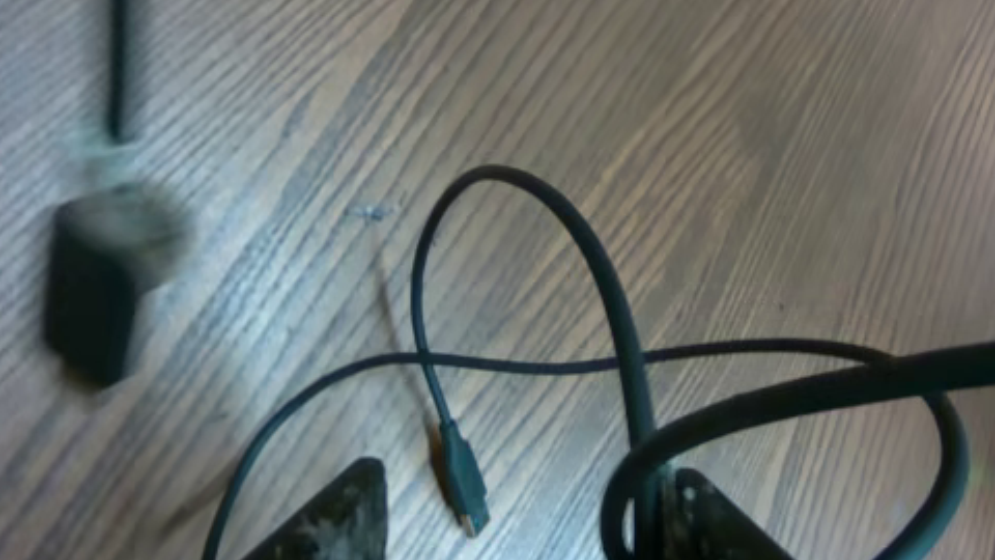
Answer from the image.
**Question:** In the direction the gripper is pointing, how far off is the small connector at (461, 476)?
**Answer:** 131 millimetres

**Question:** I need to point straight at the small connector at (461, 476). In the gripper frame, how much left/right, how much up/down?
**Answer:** 29 millimetres left, 123 millimetres down

